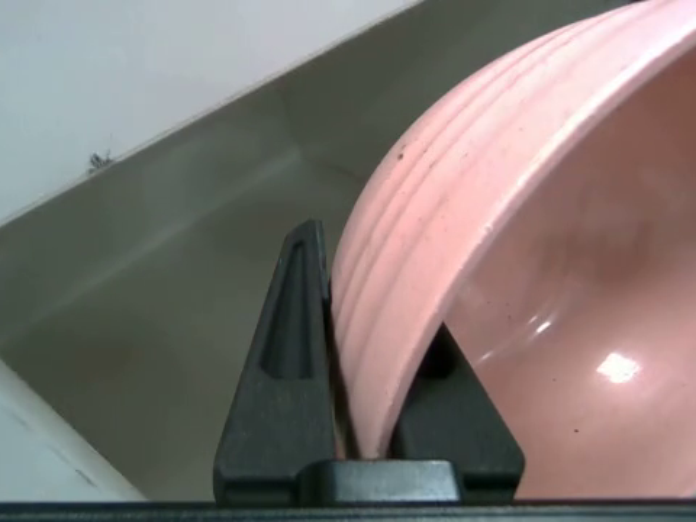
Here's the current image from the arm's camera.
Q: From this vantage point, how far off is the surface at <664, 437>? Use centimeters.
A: 14.9 centimeters
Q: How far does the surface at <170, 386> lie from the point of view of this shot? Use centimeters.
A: 42.0 centimeters
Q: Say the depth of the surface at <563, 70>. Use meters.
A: 0.072 meters
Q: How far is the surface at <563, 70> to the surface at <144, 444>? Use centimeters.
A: 41.6 centimeters
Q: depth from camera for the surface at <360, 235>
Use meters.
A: 0.090 meters
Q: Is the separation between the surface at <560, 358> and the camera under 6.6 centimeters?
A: No
